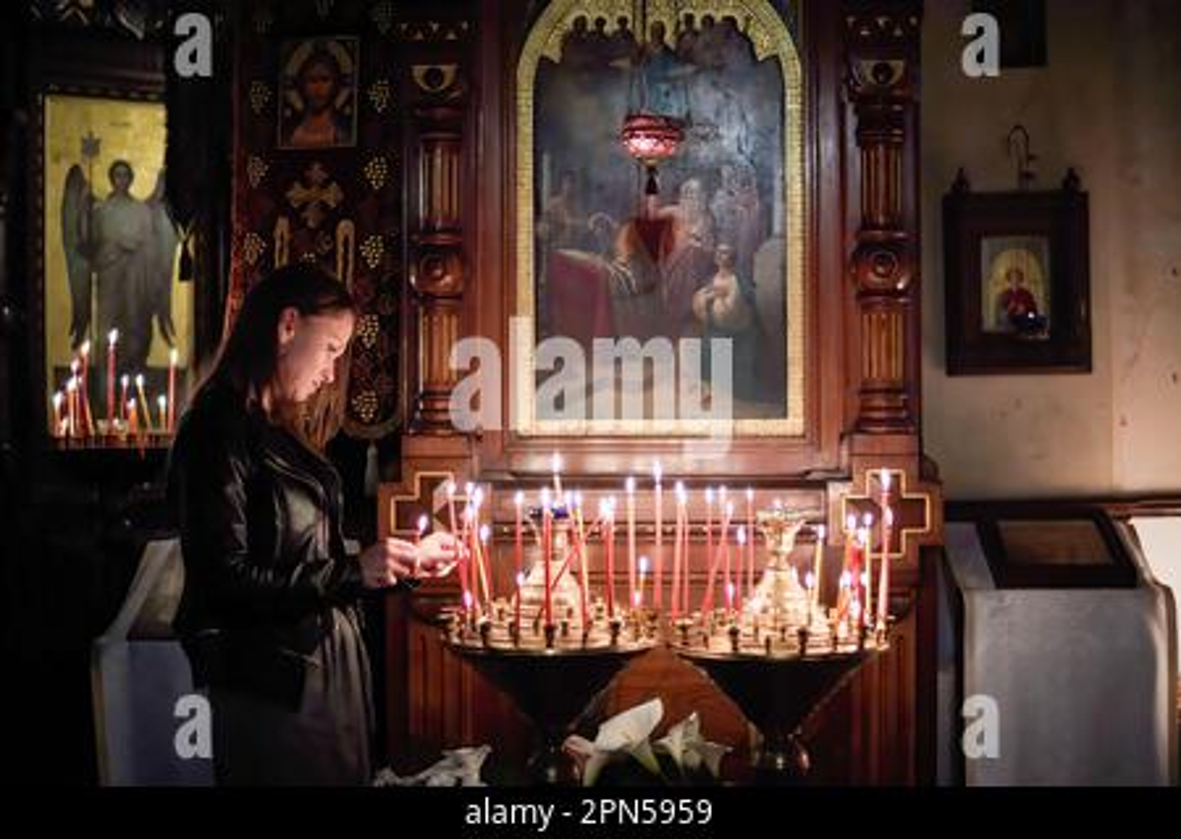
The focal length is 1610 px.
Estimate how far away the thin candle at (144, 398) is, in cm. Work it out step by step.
Opposite edges: (140, 373), (146, 428)
Real span ≈ 24.5 cm
Span in the image = sqrt((146 - 140)^2 + (428 - 373)^2) = 55 px
Depth = focal length * real span / span in the image = 1610 * 24.5 / 55 = 717.2 cm
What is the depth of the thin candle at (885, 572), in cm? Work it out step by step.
Opposite edges: (887, 502), (882, 628)
Real span ≈ 37.3 cm
Span in the image = sqrt((887 - 882)^2 + (628 - 502)^2) = 126 px
Depth = focal length * real span / span in the image = 1610 * 37.3 / 126 = 476.6 cm
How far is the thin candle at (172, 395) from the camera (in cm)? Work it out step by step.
Opposite edges: (173, 346), (170, 434)
Real span ≈ 38.7 cm
Span in the image = sqrt((173 - 170)^2 + (434 - 346)^2) = 88 px
Depth = focal length * real span / span in the image = 1610 * 38.7 / 88 = 708.0 cm
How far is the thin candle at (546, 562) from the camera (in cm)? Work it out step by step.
Opposite edges: (546, 495), (548, 628)
Real span ≈ 38.2 cm
Span in the image = sqrt((548 - 546)^2 + (628 - 495)^2) = 133 px
Depth = focal length * real span / span in the image = 1610 * 38.2 / 133 = 462.4 cm
